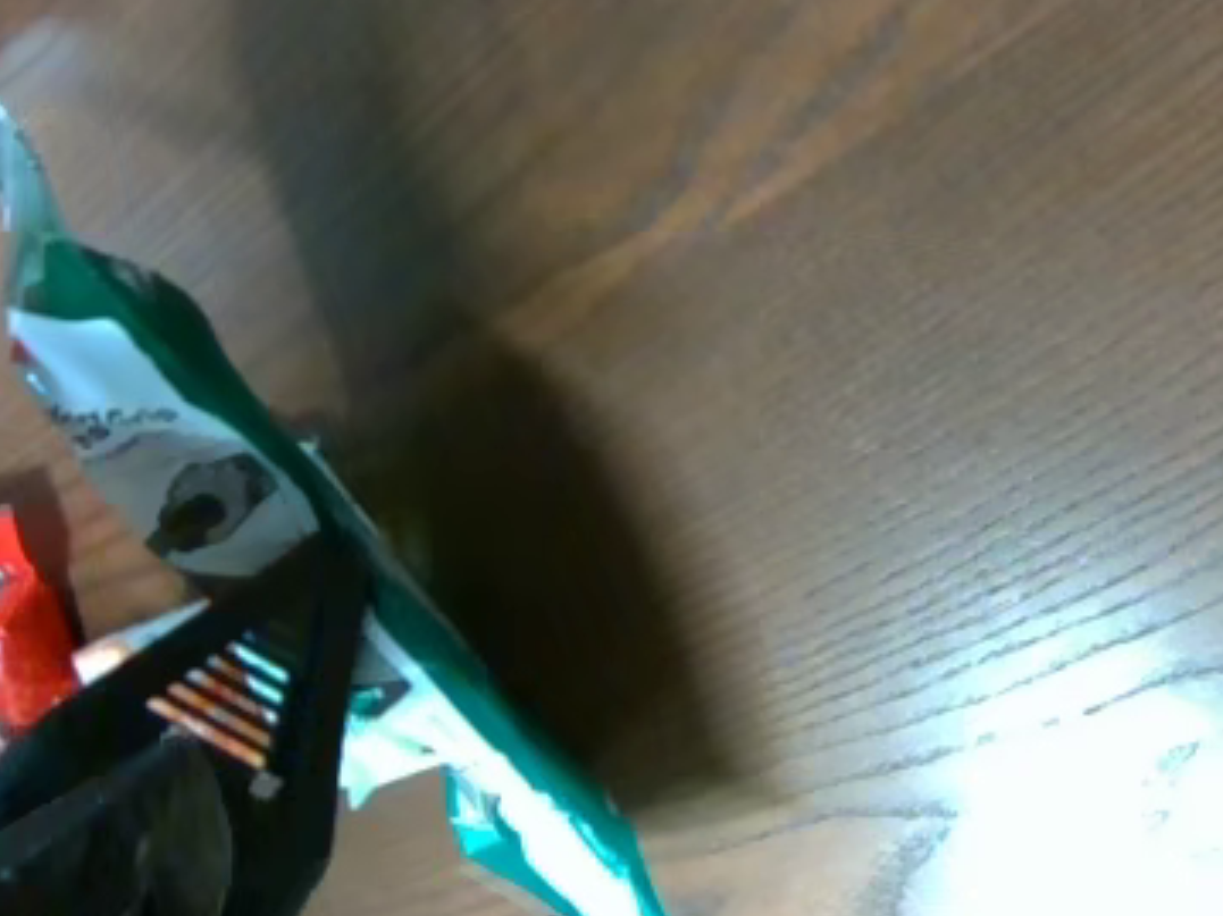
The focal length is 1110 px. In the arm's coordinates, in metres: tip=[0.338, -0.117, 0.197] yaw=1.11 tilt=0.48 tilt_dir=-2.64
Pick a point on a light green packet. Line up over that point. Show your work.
Light green packet: at (226, 492)
Where the gripper would land: (1072, 420)
Gap right in the picture ≈ -0.182 m
Gap up in the picture ≈ -0.014 m
Picture right, in the arm's axes = (cos(yaw), sin(yaw)) = (cos(1.11), sin(1.11)) = (0.445, 0.896)
Picture up, in the arm's axes = (-sin(yaw), cos(yaw)) = (-0.896, 0.445)
Move = gap right × picture right + gap up × picture up = -0.182 × (0.445, 0.896) + (-0.014) × (-0.896, 0.445) = (-0.068, -0.169) m
New position = tip + move = (0.338, -0.117) + (-0.068, -0.169) = (0.270, -0.286) m
Distance to move = √((-0.068)² + (-0.169)²) = 0.182 m
Already lined up (within 0.02 m)? 0.182 ≥ 0.02, so no
